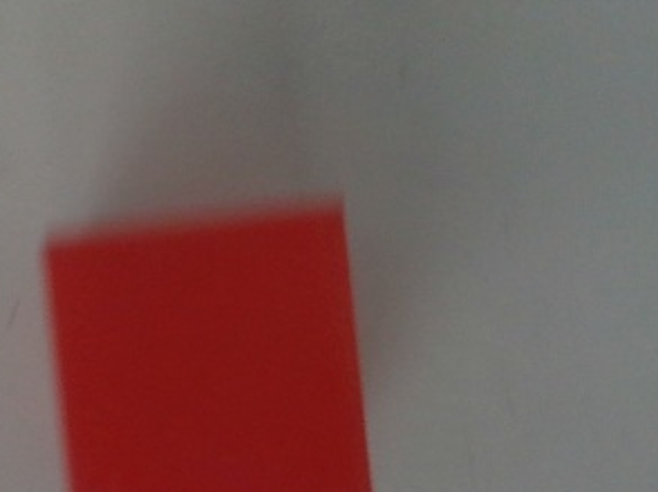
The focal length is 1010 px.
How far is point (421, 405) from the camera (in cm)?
21.4
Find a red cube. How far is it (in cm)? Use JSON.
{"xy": [204, 374], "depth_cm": 16.1}
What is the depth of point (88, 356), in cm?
16.1
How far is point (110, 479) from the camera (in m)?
0.162
